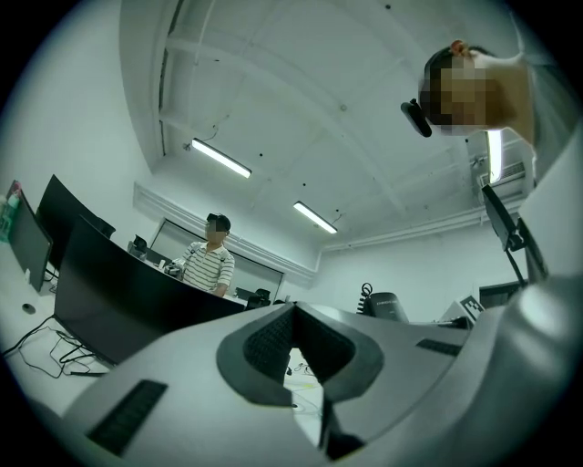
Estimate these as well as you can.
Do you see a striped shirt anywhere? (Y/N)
Y

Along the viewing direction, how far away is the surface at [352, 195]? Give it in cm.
273 cm

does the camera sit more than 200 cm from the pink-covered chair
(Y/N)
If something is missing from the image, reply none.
none

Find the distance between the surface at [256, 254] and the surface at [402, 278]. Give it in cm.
333 cm

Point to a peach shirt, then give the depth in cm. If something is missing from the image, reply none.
none

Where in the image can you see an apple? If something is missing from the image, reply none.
none

